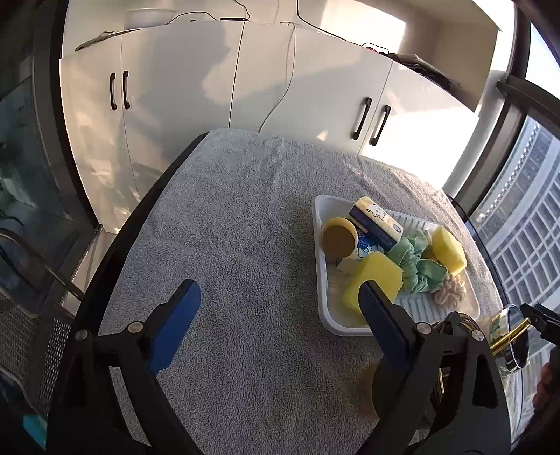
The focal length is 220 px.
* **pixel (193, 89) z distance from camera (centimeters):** 46.8
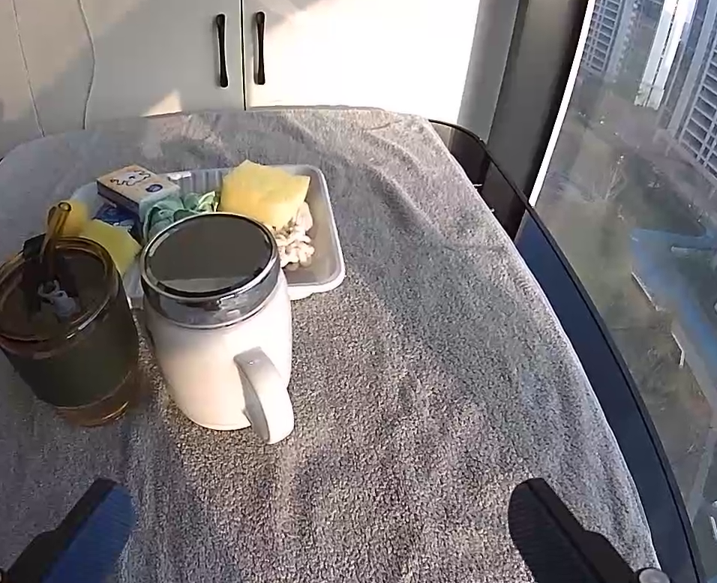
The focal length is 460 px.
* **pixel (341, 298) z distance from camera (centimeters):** 38.4
